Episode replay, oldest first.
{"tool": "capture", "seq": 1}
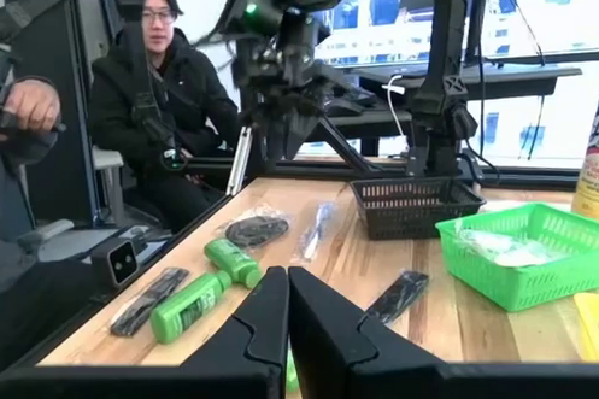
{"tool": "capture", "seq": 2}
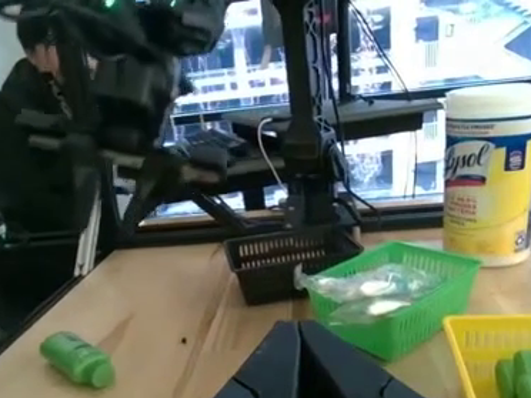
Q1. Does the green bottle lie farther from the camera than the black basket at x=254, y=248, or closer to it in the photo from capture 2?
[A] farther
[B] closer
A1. B

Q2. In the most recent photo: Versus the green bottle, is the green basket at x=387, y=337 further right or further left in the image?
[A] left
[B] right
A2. B

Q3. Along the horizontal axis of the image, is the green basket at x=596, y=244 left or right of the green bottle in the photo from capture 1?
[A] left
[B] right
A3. B

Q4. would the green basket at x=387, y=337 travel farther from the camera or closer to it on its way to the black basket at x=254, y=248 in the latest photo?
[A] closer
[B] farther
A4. B

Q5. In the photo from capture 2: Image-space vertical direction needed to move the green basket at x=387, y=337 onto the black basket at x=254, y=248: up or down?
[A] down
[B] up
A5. B

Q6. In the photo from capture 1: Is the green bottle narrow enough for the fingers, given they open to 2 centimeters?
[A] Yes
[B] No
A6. B

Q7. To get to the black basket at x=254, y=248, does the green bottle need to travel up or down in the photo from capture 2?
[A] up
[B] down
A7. A

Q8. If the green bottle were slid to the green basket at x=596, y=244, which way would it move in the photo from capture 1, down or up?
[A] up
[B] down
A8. A

